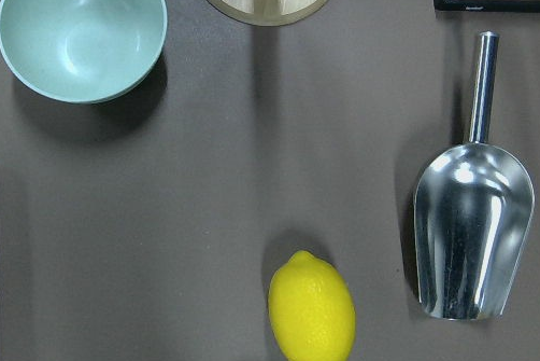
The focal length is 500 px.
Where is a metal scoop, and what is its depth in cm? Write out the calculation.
Position in the image: (475, 191)
Opposite edges: (422, 175), (528, 175)
Span in the image = 528 - 422 = 106 px
Physical span ≈ 8.5 cm
Depth = focal length · physical span / span in the image = 500 · 8.5 / 106 = 40.1 cm
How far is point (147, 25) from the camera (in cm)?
42.9
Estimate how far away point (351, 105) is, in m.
0.452
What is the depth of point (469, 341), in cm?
41.5
